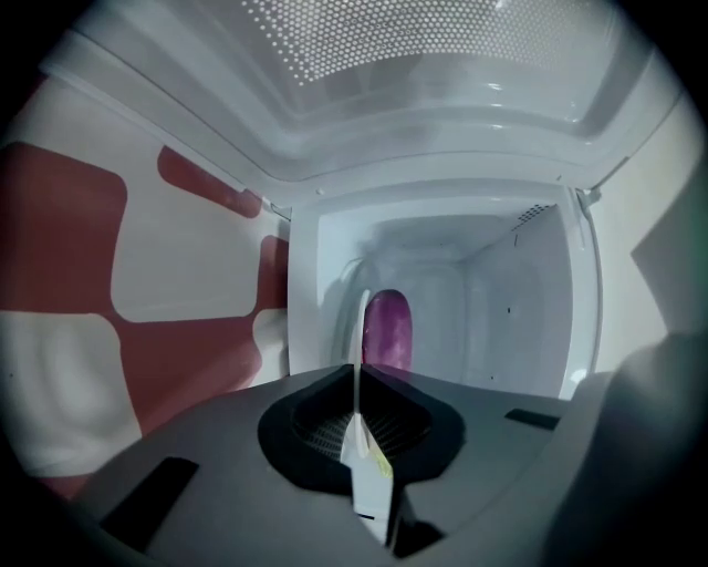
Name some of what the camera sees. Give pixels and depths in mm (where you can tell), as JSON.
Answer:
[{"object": "white plate", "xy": [361, 322]}, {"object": "purple eggplant", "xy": [386, 329], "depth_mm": 142}]

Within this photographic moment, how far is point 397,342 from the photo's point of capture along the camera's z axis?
0.141m

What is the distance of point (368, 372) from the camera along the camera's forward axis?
0.299ft

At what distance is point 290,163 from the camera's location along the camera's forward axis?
0.254ft

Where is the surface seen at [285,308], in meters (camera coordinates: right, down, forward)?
(-0.063, 0.024, 0.144)

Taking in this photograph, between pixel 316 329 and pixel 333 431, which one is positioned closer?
pixel 333 431

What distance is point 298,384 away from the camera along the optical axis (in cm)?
7.2

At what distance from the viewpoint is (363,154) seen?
73 millimetres

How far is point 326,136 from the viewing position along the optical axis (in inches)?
2.51

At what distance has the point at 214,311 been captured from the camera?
0.265 ft

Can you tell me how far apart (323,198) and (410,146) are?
6.4 cm

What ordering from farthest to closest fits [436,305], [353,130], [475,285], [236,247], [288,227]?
[436,305]
[475,285]
[288,227]
[236,247]
[353,130]

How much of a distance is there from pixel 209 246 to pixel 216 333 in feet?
0.172

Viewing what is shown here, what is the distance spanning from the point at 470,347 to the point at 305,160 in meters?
0.367

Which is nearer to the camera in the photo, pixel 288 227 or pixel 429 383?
pixel 429 383

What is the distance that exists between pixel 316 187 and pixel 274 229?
58mm

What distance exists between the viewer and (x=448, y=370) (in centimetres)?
29.1

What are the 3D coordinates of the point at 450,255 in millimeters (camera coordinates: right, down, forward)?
(173, -49, 275)
